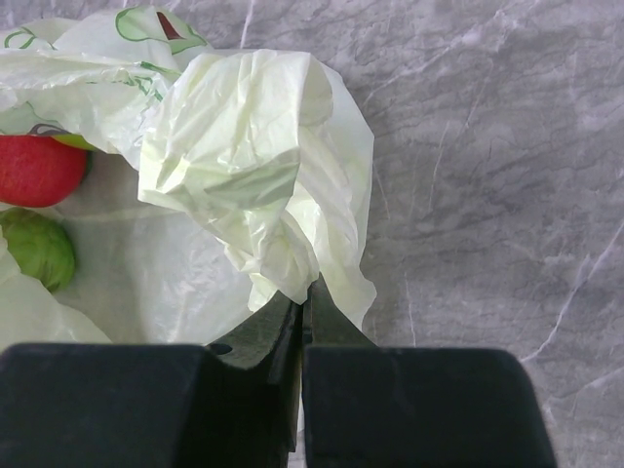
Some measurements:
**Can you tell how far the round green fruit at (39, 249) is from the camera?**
10.7 in

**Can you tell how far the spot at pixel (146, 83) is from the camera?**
6.0 in

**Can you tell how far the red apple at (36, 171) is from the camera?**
10.2 in

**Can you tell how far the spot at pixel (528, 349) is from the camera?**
8.0 in

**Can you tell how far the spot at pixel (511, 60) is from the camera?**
7.6 in

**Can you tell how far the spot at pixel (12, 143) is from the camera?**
9.9 in

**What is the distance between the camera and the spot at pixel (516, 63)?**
7.6 in

